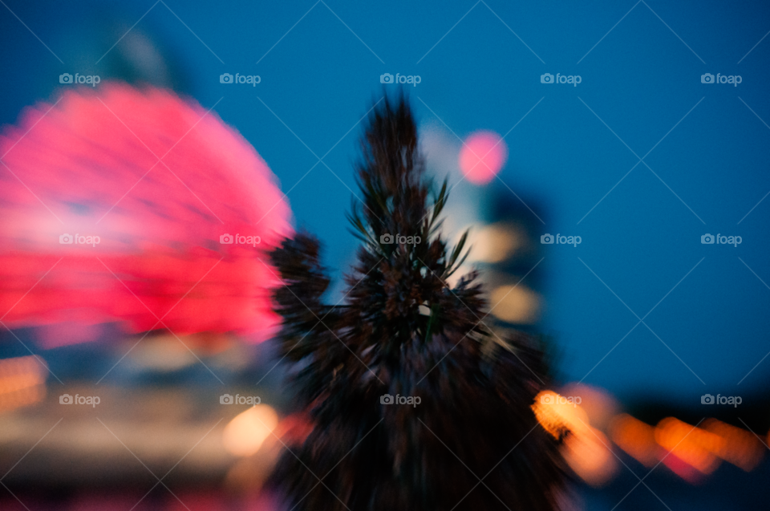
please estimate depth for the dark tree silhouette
13.2 inches

